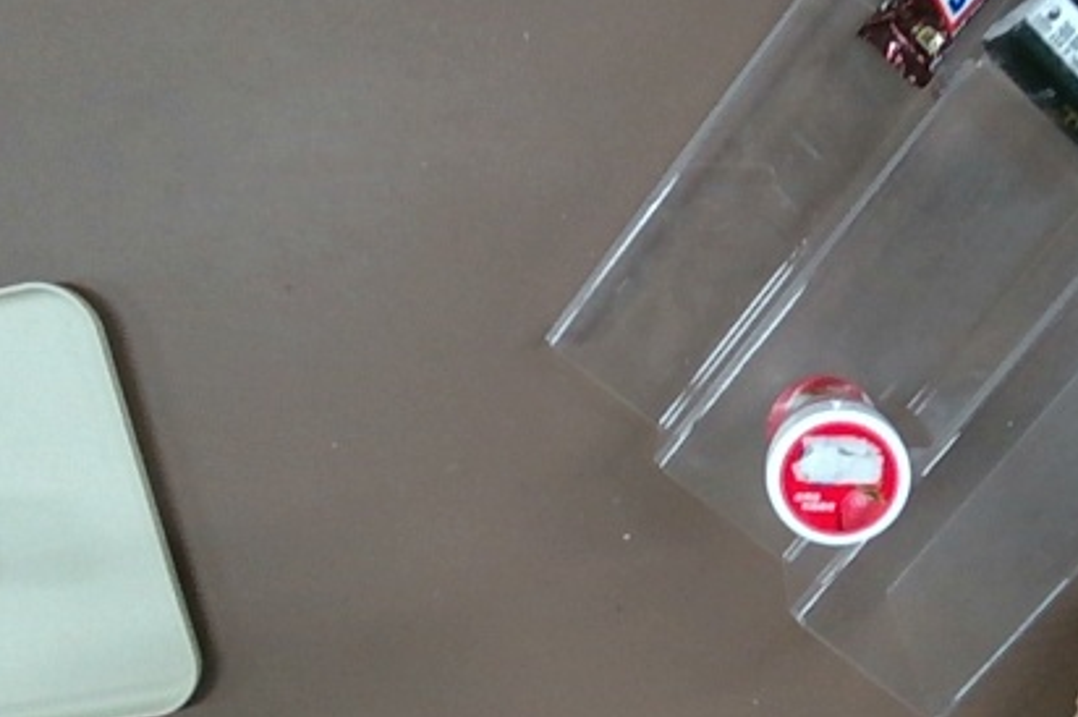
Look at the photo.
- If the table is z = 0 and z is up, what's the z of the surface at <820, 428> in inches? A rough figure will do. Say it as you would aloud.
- seven inches
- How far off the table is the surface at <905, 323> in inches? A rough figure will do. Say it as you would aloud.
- zero inches
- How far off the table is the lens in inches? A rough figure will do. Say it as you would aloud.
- twenty-one inches
